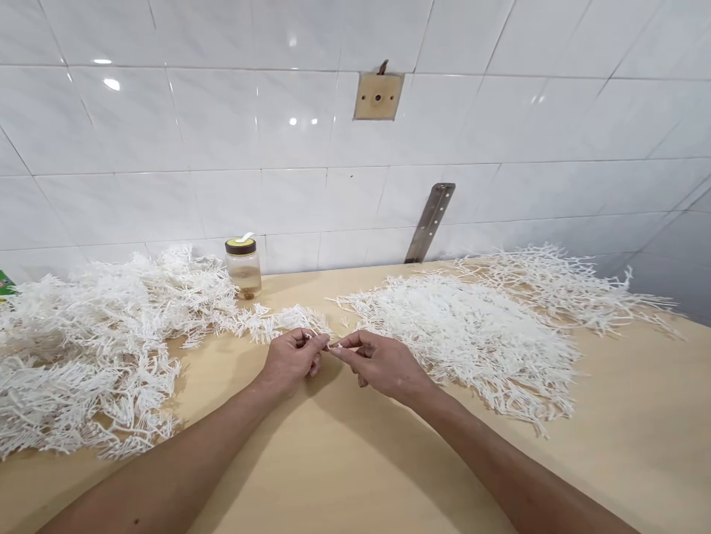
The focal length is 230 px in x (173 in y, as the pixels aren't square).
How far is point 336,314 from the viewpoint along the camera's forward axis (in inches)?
20.50

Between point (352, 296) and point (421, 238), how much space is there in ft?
1.124

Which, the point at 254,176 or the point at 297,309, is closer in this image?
the point at 297,309

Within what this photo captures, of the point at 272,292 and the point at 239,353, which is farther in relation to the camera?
the point at 272,292

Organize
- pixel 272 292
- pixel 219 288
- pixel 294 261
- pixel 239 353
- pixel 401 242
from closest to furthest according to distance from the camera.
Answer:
pixel 239 353 < pixel 219 288 < pixel 272 292 < pixel 294 261 < pixel 401 242

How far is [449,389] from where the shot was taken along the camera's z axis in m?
0.416

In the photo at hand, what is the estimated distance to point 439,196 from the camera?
0.709 m

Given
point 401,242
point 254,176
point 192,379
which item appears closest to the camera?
point 192,379

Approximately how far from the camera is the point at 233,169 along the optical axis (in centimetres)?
44.3

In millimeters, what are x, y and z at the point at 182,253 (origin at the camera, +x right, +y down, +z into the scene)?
(-409, -46, 473)

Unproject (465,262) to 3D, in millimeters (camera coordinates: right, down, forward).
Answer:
(309, -16, 867)

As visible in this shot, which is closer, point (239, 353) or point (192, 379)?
point (192, 379)

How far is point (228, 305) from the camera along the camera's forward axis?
42.9 cm

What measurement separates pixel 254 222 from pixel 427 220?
0.478 m

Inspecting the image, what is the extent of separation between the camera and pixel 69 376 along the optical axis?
7.67 inches

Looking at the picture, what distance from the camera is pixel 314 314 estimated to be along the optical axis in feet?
1.563

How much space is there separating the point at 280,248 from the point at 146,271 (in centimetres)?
33.8

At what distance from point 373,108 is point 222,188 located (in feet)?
1.187

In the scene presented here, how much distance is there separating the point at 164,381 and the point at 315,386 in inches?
8.90

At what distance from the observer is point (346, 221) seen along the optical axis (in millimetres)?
659

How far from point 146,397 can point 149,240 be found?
44.1 cm

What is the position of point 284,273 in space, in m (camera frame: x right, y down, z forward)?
(-0.205, 0.024, 0.670)

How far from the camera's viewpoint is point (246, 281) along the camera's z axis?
1.626 feet
